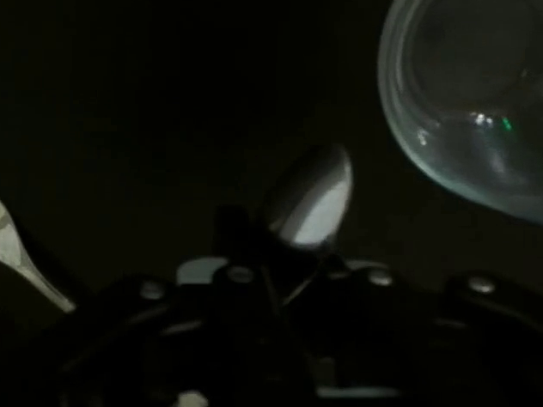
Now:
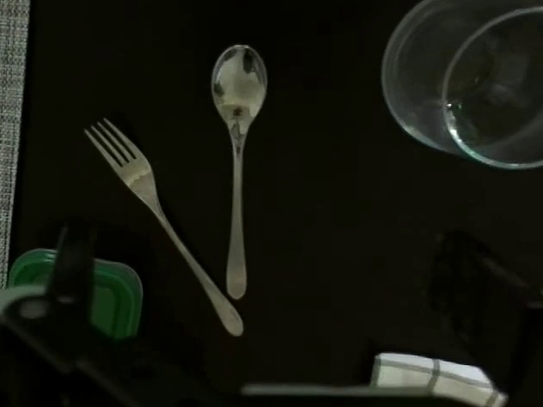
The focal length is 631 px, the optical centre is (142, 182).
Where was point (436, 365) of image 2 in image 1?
out of view
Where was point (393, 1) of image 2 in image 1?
out of view
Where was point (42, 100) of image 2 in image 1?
out of view
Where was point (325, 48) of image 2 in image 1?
out of view
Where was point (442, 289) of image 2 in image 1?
on the gripper
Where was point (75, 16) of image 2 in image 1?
out of view
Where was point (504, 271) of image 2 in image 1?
on the gripper
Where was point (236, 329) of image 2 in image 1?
out of view
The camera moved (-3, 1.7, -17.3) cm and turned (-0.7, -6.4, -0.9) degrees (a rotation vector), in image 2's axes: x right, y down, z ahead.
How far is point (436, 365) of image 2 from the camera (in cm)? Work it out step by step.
Match in image 1: out of view, so can't triangulate
Estimated depth ≈ 43.0 cm
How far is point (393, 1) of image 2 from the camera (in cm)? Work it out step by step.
Match in image 1: out of view, so can't triangulate
Estimated depth ≈ 36.5 cm
